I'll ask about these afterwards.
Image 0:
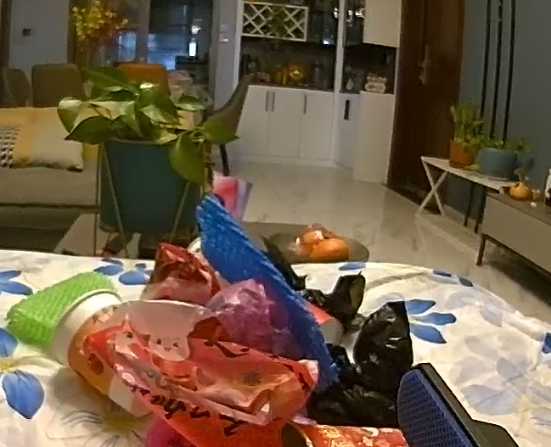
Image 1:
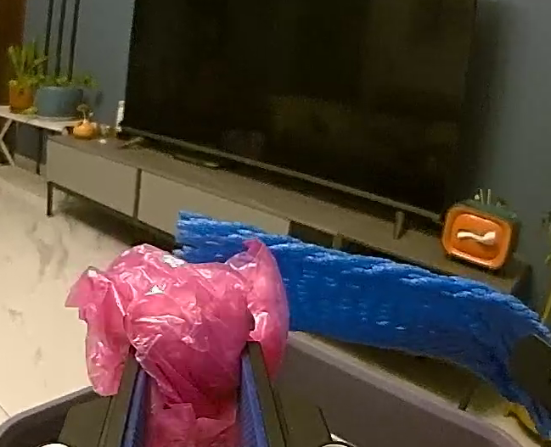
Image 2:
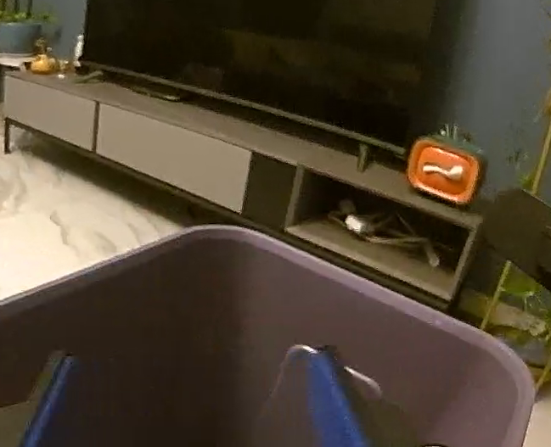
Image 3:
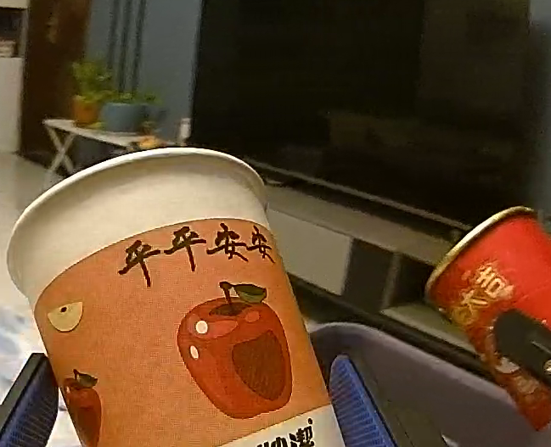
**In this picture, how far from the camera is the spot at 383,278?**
4.9 feet

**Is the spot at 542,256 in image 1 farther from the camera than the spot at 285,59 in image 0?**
no

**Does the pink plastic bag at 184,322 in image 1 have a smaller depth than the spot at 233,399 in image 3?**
no

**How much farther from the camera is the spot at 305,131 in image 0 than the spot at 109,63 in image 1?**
9.2 feet

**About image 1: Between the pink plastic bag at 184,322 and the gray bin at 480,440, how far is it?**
0.8 feet

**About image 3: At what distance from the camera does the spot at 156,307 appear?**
0.3 feet

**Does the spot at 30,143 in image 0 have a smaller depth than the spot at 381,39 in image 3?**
no

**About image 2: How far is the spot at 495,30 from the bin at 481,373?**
4.6 feet

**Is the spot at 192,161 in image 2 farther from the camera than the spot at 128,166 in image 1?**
no

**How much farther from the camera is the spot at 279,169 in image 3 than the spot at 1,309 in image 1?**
2.0 feet

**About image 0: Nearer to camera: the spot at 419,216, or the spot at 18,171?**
the spot at 18,171

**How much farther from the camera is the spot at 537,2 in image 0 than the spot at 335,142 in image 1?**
3.2 feet

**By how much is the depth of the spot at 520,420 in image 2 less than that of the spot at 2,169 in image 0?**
5.7 feet

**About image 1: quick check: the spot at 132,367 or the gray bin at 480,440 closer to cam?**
the spot at 132,367

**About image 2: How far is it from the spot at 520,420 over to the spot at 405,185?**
3.9 feet

